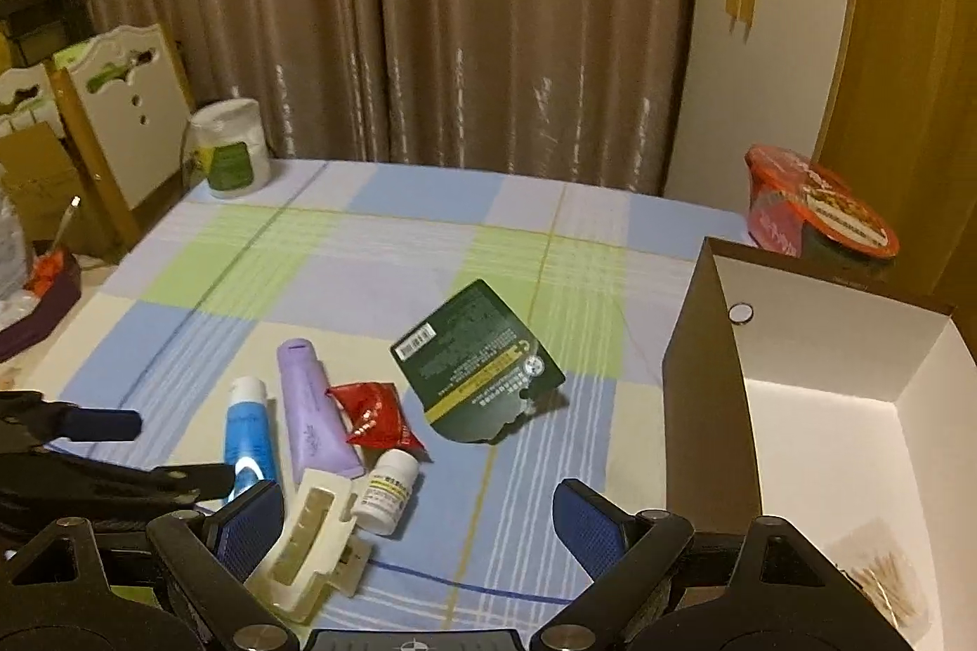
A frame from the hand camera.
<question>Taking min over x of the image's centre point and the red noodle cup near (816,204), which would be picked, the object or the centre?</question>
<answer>the centre</answer>
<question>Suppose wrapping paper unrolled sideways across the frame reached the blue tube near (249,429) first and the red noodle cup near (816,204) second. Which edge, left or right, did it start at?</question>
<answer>left</answer>
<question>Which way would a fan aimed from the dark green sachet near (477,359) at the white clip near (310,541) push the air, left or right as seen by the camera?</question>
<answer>left</answer>
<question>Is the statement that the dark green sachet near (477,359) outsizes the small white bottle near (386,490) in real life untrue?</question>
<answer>no</answer>
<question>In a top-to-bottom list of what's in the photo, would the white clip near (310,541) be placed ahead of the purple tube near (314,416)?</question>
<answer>no</answer>
